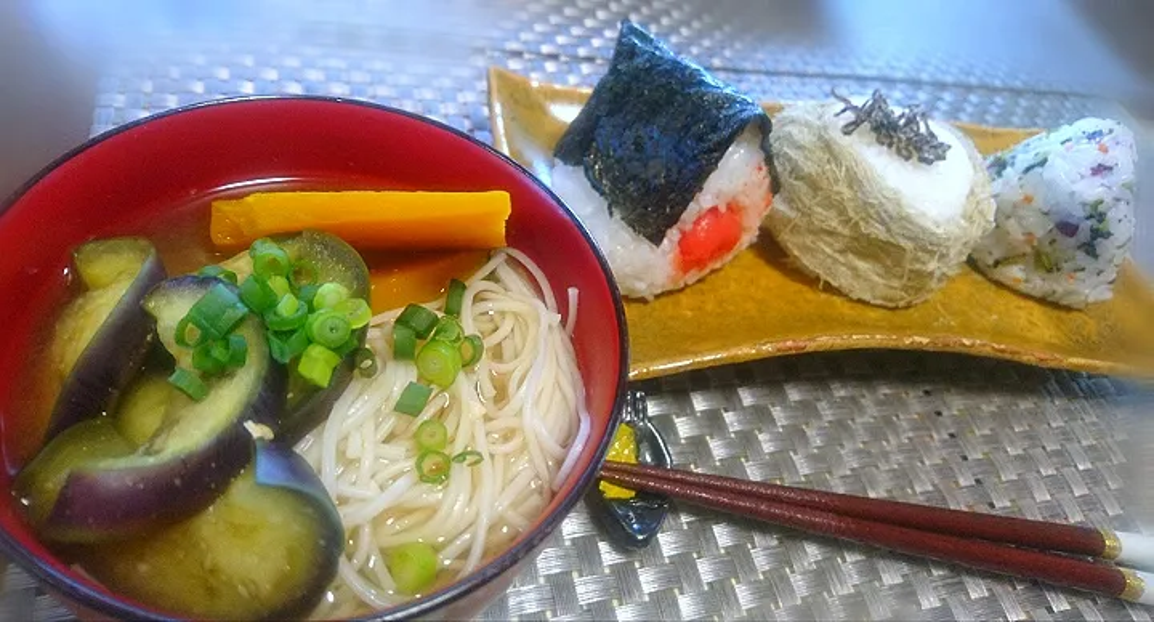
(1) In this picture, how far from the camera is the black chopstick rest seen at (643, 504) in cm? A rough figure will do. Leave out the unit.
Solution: 33
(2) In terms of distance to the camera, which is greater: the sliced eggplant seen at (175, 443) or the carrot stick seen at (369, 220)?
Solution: carrot stick
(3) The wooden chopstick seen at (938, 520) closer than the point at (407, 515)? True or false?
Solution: False.
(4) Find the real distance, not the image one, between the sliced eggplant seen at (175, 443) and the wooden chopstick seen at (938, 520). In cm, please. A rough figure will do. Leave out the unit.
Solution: 20
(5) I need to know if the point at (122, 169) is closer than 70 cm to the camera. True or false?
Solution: True.
